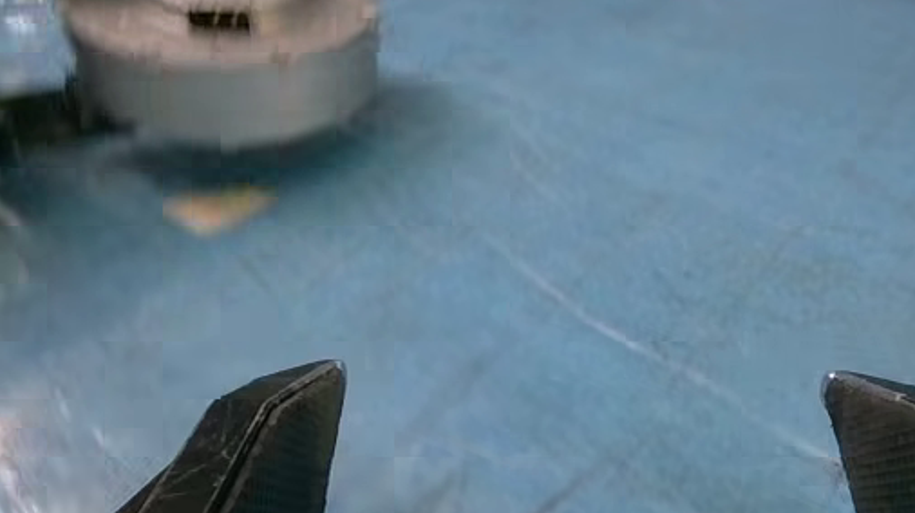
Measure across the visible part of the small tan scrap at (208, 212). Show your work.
Physical size ≈ 3.3 cm
Endpoints: (167, 217), (268, 205)
Apparent size = √((268 − 167)² + (217 − 205)²) = 102 px
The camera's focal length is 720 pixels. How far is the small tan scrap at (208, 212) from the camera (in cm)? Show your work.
Depth = focal length × physical size ÷ apparent size = 720 × 3.3 ÷ 102 = 23.3 cm
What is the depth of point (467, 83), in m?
0.276
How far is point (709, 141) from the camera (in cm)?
23.4
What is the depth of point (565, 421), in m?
0.162
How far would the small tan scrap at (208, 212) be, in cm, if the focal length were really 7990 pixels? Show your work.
Depth = focal length × physical size ÷ apparent size = 7990 × 3.3 ÷ 102 = 258.5 cm
